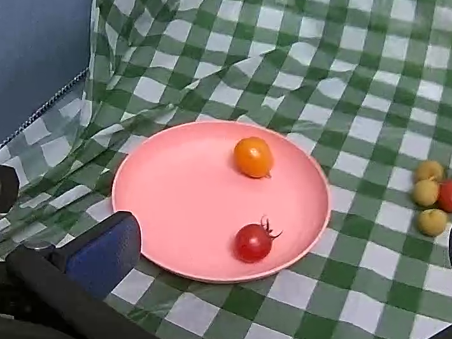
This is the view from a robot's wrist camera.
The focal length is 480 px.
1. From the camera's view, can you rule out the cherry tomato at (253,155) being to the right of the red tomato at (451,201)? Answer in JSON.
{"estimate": "yes"}
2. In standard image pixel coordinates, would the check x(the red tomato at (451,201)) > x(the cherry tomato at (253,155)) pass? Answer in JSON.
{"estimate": "yes"}
